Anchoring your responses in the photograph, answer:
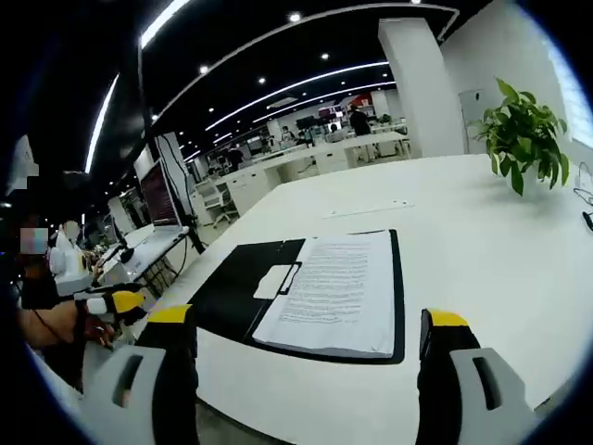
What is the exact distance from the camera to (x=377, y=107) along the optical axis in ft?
17.731

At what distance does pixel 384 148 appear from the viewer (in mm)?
4376

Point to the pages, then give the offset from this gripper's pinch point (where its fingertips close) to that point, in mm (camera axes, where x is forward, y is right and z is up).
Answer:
(338, 287), offset (198, 56, -43)

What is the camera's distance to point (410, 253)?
1.139 ft

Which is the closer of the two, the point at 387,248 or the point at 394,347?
the point at 394,347

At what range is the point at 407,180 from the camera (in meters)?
0.692

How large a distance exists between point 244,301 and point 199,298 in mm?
148

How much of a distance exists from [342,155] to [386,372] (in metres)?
2.378

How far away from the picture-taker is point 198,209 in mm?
3292

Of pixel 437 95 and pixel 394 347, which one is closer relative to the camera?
pixel 394 347

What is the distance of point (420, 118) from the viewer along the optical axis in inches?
77.58

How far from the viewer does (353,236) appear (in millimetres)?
452

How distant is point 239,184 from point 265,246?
250.3 cm

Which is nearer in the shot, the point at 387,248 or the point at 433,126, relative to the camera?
the point at 387,248

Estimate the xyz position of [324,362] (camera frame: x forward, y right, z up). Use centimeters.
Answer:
(21.6, 2.8, -18.2)

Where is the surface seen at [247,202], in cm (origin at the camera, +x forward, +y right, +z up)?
(288.7, -85.7, 37.5)

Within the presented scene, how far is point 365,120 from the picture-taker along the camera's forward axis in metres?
3.864

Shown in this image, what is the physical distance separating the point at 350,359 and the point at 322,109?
5.411 meters
